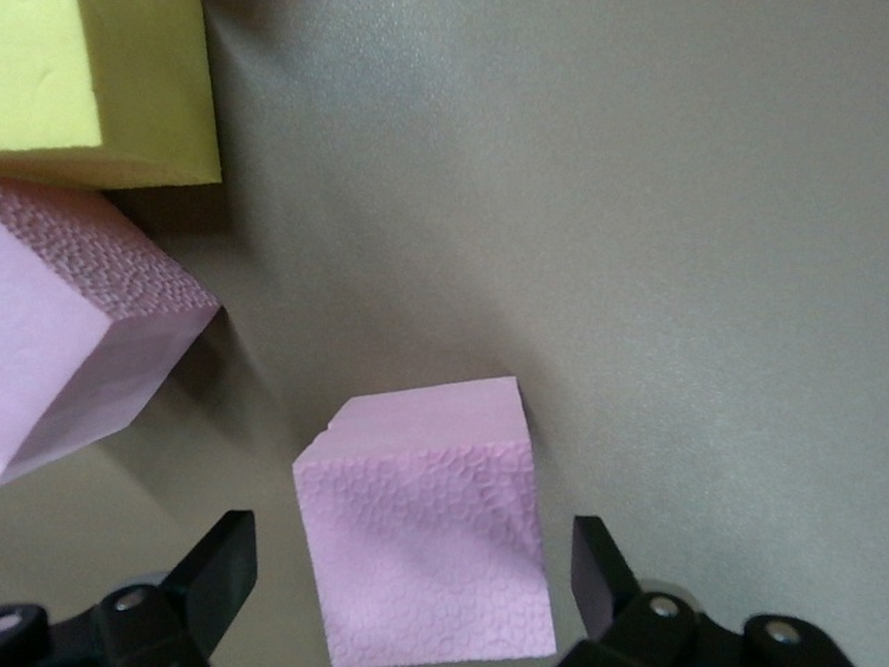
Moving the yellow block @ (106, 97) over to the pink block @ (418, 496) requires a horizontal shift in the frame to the right.
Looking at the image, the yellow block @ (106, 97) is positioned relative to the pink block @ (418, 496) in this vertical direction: up.
